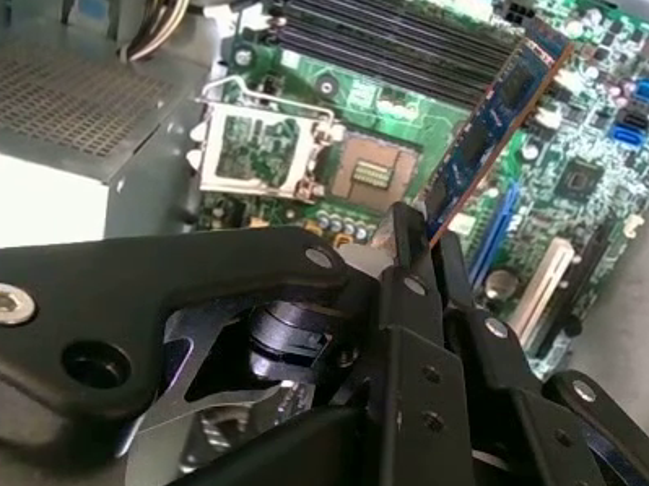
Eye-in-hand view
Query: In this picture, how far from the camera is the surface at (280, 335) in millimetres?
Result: 109
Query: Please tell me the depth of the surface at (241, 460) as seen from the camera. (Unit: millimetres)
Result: 71
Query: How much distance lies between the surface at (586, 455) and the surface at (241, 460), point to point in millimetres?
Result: 48
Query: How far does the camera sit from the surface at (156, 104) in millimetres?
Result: 282
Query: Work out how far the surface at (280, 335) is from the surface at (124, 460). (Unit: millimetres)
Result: 40
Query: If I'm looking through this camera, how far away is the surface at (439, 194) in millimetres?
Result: 157
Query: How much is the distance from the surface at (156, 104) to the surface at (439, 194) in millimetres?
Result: 165
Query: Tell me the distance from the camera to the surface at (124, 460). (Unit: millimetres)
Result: 73
